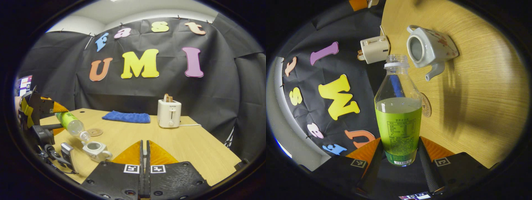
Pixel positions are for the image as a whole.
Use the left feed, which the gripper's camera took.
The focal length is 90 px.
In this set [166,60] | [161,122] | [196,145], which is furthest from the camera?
[166,60]

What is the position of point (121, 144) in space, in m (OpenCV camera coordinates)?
(-0.053, 0.204, 0.318)

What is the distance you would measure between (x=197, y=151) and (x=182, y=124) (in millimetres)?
300

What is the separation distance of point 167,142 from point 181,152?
0.299 feet

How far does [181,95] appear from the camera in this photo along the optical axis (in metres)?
0.604

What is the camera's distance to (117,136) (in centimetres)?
38.7

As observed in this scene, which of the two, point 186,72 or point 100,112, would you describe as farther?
point 100,112

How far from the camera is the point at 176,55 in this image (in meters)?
0.571

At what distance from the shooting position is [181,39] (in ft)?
1.722

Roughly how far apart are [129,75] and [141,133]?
58.0cm

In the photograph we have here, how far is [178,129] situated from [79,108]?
3.795 feet

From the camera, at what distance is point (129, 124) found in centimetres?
53.9

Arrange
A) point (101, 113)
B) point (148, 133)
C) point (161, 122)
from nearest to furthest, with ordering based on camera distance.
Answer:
point (148, 133), point (161, 122), point (101, 113)

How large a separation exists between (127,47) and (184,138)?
100.2 cm

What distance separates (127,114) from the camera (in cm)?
71.6

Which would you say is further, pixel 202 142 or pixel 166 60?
pixel 166 60

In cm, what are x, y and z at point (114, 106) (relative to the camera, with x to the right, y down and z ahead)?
(-18.7, 7.1, 84.8)

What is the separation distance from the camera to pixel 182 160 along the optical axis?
17.9cm

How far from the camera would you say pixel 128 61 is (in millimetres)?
778

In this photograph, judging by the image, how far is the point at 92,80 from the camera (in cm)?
94.7

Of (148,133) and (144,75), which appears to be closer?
(148,133)

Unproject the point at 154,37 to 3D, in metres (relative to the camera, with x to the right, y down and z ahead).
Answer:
(0.177, -0.723, 0.656)

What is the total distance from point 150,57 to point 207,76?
0.508 meters
